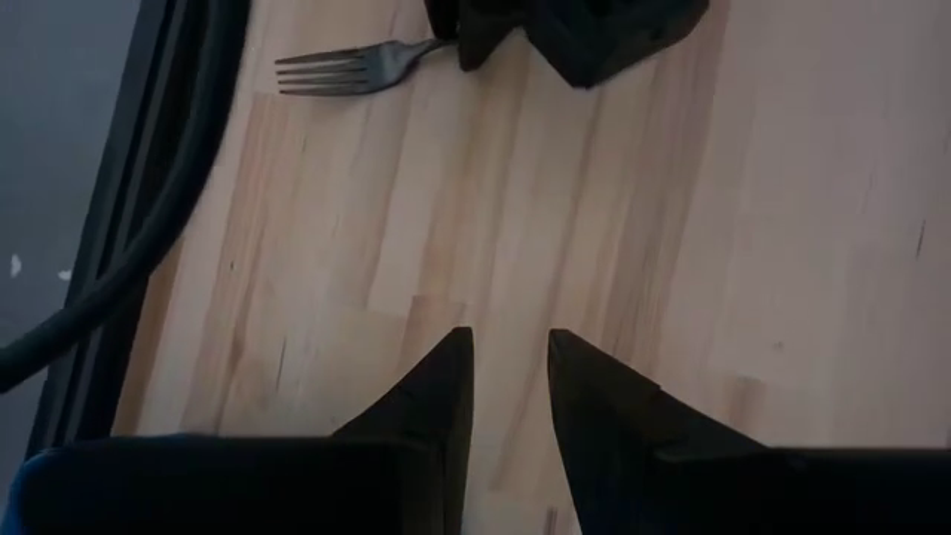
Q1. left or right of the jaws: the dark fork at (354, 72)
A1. left

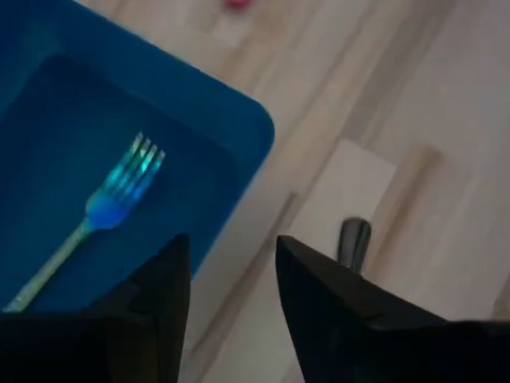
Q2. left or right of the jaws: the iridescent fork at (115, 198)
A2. left

